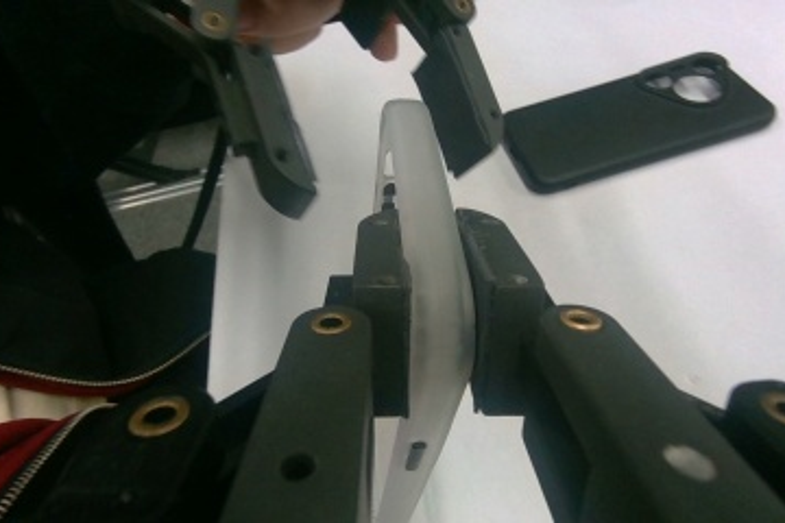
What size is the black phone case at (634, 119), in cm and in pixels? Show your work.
Actual span: about 16.3 cm
Opposite edges: (513, 157), (747, 85)
Span in pixels = sqrt((747 - 513)^2 + (157 - 85)^2) = 245 px
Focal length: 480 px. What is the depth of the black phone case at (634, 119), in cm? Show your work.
Distance = focal length * actual span / span in pixels = 480 * 16.3 / 245 = 31.9 cm
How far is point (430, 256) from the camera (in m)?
0.090
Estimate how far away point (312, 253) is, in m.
0.308
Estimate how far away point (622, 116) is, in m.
0.319
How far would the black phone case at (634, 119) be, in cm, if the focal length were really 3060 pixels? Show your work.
Distance = focal length * actual span / span in pixels = 3060 * 16.3 / 245 = 203.6 cm
